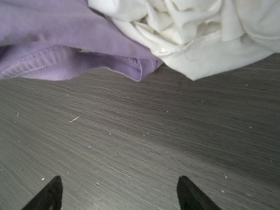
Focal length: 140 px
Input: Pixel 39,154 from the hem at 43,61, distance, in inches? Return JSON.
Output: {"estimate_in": 9.6}
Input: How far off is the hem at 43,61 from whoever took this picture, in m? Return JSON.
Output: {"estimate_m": 0.091}
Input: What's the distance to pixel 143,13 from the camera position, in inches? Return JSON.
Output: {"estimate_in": 4.6}
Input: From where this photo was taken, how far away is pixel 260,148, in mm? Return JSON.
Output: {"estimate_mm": 161}
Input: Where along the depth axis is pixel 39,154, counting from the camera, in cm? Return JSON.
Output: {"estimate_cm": 25.6}
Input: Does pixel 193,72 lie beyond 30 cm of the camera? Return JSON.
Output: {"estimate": false}
